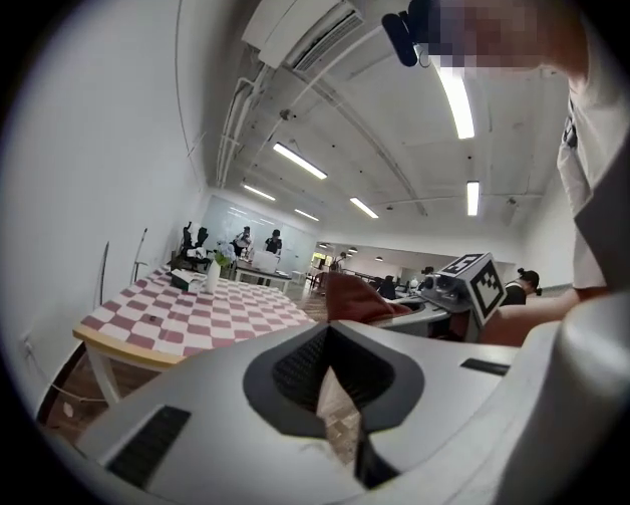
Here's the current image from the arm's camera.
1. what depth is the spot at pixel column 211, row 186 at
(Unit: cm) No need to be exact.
About 394 centimeters.
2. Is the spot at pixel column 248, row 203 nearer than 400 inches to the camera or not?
yes
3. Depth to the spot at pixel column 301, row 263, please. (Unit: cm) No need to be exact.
Somewhere near 503 centimeters.
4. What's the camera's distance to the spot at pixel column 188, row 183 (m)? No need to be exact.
It's about 2.16 meters away.
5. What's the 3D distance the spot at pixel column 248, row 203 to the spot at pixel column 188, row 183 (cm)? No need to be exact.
Best guess: 231 centimeters.
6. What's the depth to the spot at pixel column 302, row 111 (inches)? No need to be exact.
78 inches from the camera.
